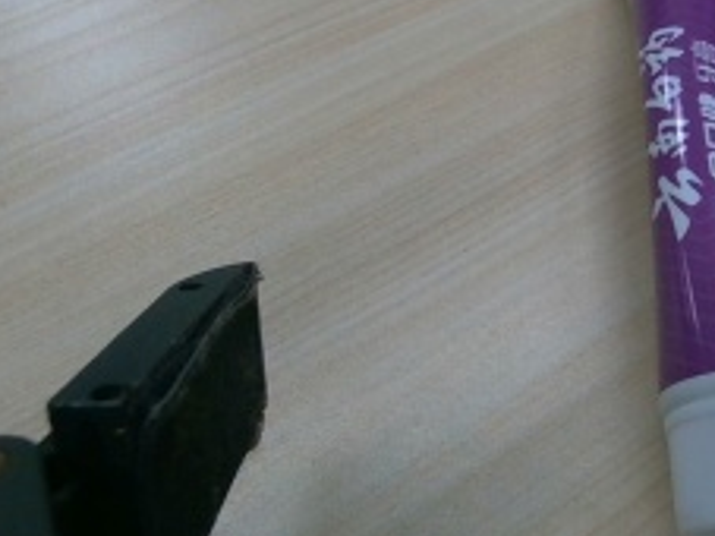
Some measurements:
Is the toothpaste near x=707, y=190 more in the foreground than point x=417, y=165? Reply YES or NO.
YES
How far does point x=303, y=70 lie from the point of view of this shot? A rough figure will do.
The scene depth at point x=303, y=70 is 18 centimetres.
Report the depth value at point x=4, y=89. A rough figure will do.
Point x=4, y=89 appears at a camera distance of 18 centimetres.
Would you say point x=209, y=181 sits under 30 centimetres away from the camera? Reply YES or NO.
YES
Using depth, how far is the toothpaste near x=707, y=190 from point x=174, y=275? A rough figure will do.
From the toothpaste near x=707, y=190 to point x=174, y=275 it is 11 centimetres.
Report the depth value at point x=80, y=490. A rough figure will do.
The range from the camera to point x=80, y=490 is 7 centimetres.
